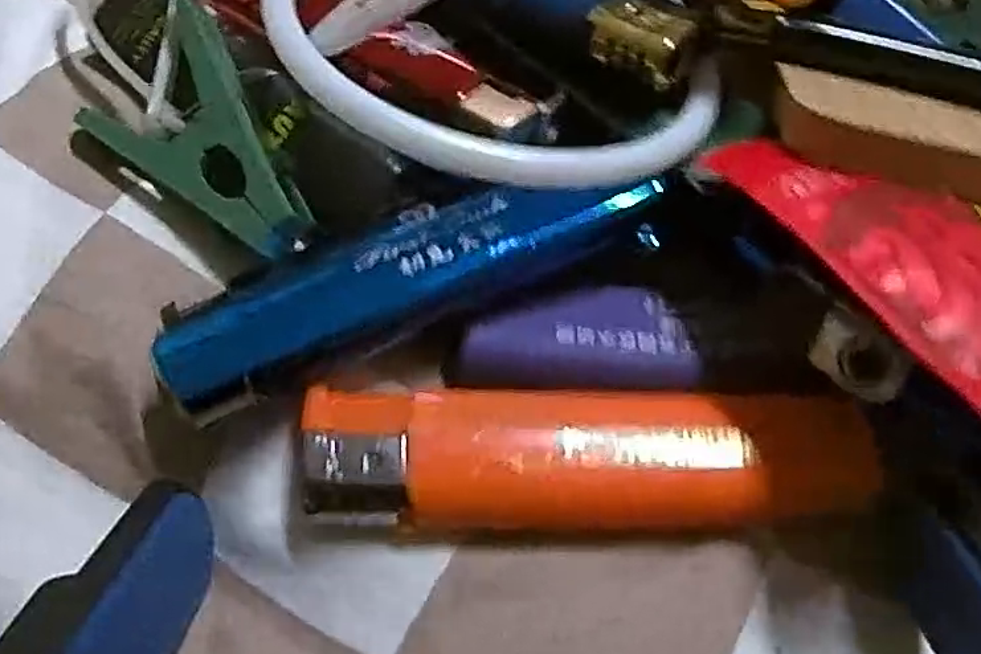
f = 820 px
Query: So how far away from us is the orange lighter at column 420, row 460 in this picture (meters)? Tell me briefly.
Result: Estimated at 0.102 m.
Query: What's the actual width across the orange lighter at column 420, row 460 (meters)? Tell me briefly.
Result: Roughly 0.019 m.
